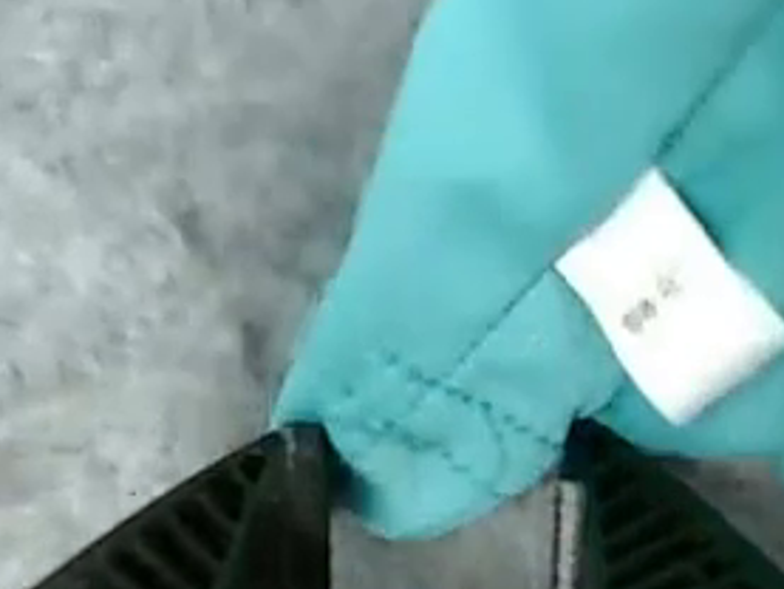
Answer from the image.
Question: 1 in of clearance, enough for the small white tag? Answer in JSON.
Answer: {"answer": true}

